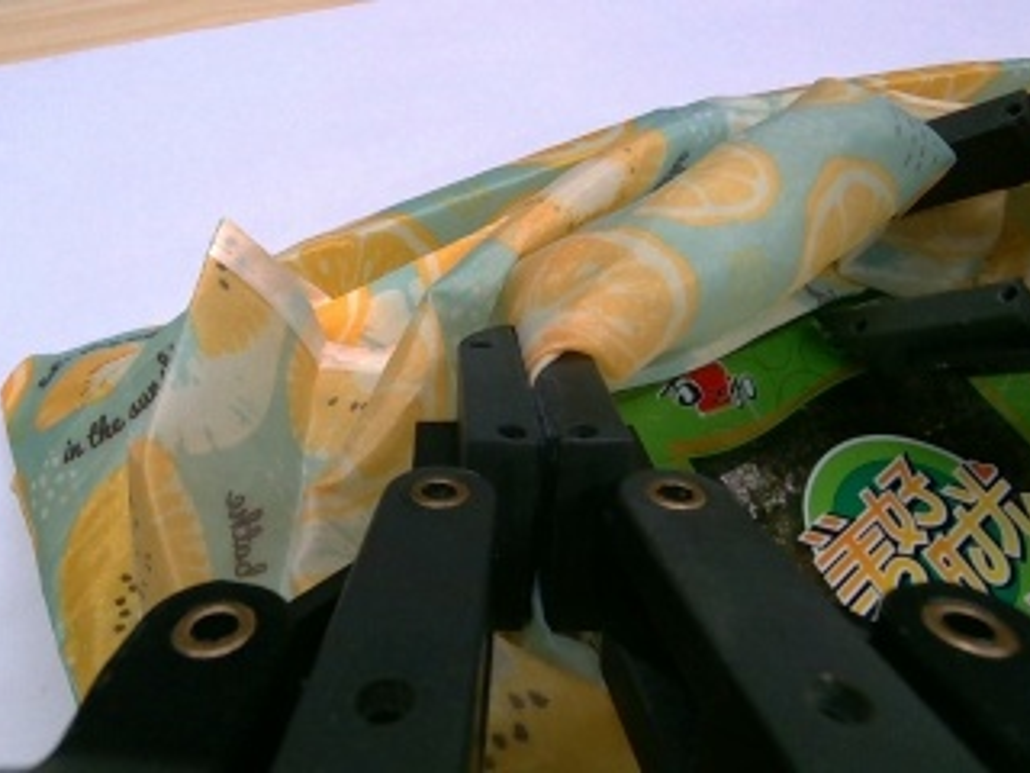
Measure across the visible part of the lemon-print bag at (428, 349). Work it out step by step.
Real size ≈ 20.5 cm
Edges: (25, 509), (944, 146)
Size in the image = √((944 - 25)² + (509 - 146)²) = 988 px
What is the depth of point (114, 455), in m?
0.14
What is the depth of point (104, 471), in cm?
13.8
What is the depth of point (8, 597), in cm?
15.4
